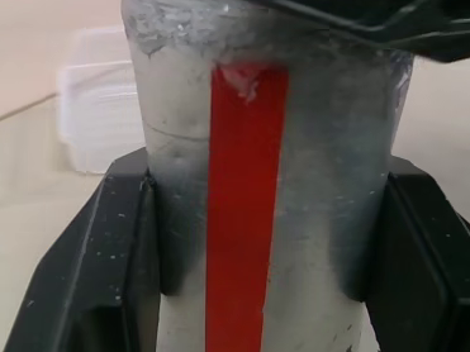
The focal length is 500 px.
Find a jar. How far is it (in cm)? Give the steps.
Location: (251, 243)
Edge pixels: (149, 160), (391, 139)
Apparent size = √((391 − 149)² + (160 − 139)²) = 243 px
Actual size ≈ 3.6 cm
Distance from the camera = focal length × actual size / apparent size = 500 × 3.6 / 243 = 7.4 cm
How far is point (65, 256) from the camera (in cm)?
6.6
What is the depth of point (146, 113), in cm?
7.4
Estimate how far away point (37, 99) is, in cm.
32.3
